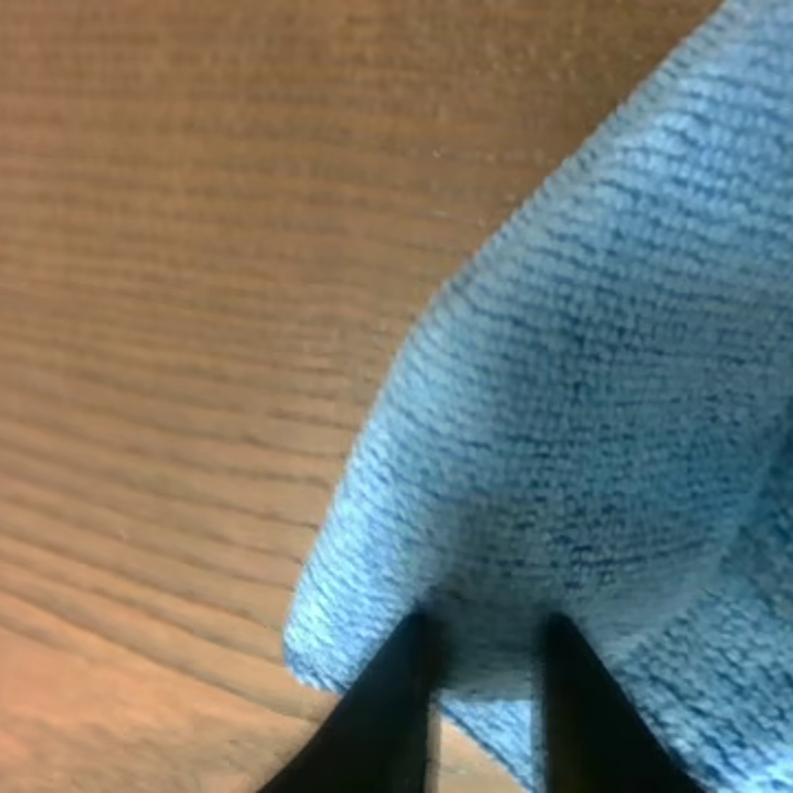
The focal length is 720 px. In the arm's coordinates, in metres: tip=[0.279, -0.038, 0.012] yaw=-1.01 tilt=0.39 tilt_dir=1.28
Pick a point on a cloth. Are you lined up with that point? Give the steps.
Cloth: at (772, 430)
Spot straight below the gripper: (473, 650)
Error right in the picture ≈ 0.036 m
Error up in the picture ≈ 0.031 m
Picture right, in the arm's axes = (cos(yaw), sin(yaw)) = (cos(-1.01), sin(-1.01)) = (0.532, -0.847)
Picture up, in the arm's axes = (-sin(yaw), cos(yaw)) = (0.847, 0.532)
Move = error right · picture right + error up · picture up = 0.036 · (0.532, -0.847) + 0.031 · (0.847, 0.532) = (0.045, -0.014) m
Target = tip + move = (0.279, -0.038) + (0.045, -0.014) = (0.324, -0.052) m
Length of the move = √(0.045² + (-0.014)²) = 0.047 m
Lined up (within 0.02 m)? 0.047 ≥ 0.02, so no
